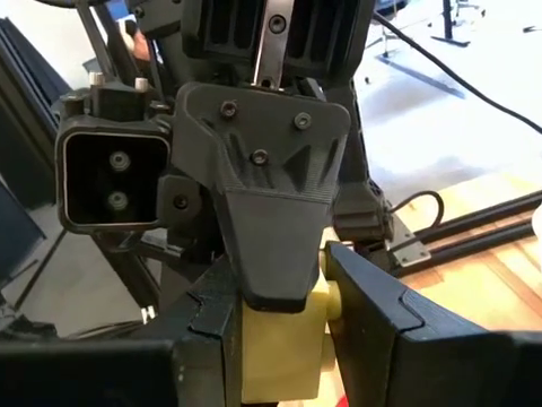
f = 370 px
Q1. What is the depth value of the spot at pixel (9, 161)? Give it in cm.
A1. Approx. 335.3 cm

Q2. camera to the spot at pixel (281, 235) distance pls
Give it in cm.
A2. Approx. 8.8 cm

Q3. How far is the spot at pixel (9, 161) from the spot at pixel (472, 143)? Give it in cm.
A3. Approx. 390.1 cm

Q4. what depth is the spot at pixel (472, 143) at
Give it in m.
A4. Approx. 2.460 m

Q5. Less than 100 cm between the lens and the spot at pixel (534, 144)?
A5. No

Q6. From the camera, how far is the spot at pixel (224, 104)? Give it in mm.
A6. Approx. 113 mm

